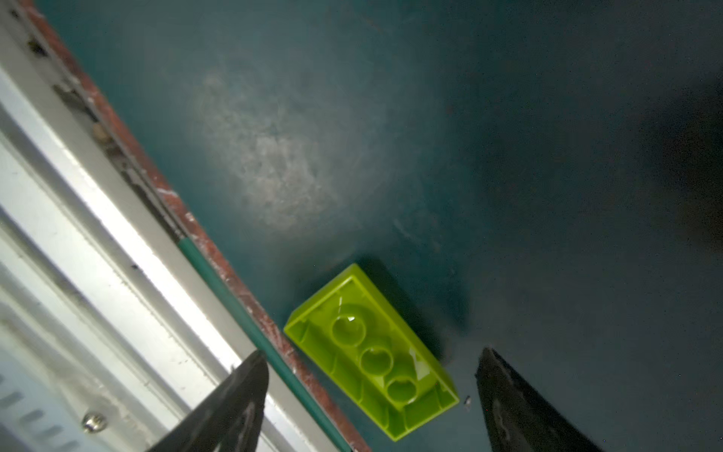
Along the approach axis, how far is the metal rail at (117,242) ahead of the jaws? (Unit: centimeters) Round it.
approximately 2 centimeters
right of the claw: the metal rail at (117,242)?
nope
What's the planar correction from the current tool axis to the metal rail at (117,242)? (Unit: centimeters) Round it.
left: 10 centimeters, up: 4 centimeters
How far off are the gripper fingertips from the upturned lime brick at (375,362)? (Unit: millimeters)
approximately 4 millimeters
